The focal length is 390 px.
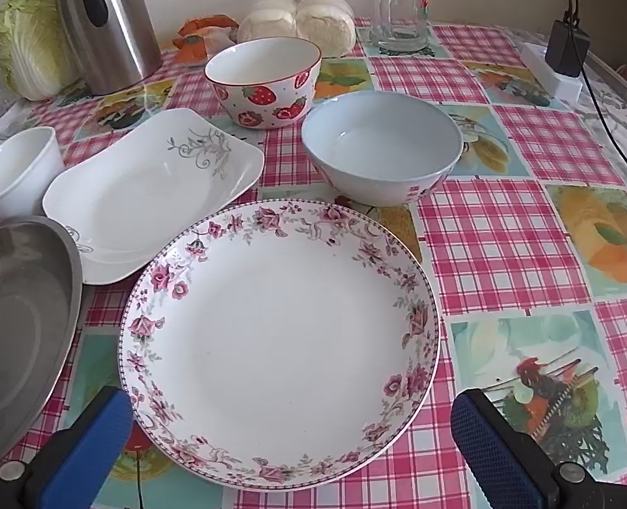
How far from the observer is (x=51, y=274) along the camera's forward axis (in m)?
0.262

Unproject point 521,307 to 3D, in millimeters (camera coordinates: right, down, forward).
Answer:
(139, 33, 227)

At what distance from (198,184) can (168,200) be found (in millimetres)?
28

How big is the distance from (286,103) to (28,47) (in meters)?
0.445

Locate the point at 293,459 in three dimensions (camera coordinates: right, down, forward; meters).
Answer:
(-0.009, 0.102, 0.171)

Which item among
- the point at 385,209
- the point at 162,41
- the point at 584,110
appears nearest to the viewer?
the point at 385,209

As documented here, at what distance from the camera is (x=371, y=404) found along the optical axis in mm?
190

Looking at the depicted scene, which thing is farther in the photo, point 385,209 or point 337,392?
point 385,209

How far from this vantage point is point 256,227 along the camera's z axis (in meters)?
0.259

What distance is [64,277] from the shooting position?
0.253 meters

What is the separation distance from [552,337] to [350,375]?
13.7 cm

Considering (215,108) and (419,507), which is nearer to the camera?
(419,507)

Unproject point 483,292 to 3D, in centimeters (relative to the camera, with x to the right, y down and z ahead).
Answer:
(11.3, 2.4, 23.6)

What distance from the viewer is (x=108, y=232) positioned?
283mm

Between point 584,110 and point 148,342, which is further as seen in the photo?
point 584,110

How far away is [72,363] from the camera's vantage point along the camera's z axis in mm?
219

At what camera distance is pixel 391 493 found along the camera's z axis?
16.4 centimetres

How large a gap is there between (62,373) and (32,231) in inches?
5.38

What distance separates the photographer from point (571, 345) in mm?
207

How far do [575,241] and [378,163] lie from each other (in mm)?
173

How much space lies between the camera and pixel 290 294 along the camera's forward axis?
239 millimetres

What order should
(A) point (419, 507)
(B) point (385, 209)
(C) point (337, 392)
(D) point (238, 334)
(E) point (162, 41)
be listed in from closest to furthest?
1. (A) point (419, 507)
2. (C) point (337, 392)
3. (D) point (238, 334)
4. (B) point (385, 209)
5. (E) point (162, 41)

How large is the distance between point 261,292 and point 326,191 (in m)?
0.106
